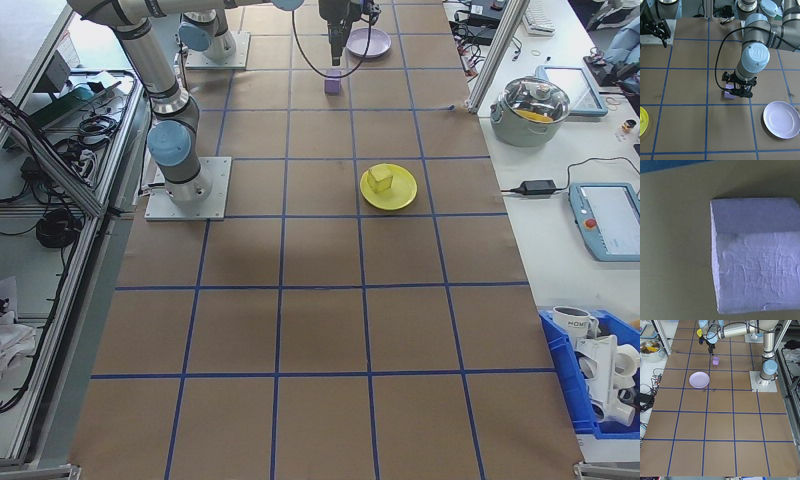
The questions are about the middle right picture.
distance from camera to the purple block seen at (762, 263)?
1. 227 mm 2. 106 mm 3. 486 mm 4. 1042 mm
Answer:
1
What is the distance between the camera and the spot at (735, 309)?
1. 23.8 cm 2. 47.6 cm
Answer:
1
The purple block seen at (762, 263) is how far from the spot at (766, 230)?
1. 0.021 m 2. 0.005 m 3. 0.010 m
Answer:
1
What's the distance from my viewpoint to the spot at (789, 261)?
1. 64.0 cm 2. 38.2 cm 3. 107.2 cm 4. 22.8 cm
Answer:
4
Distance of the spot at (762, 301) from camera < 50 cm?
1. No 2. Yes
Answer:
2
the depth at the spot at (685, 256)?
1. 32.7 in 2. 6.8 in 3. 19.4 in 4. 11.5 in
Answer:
4
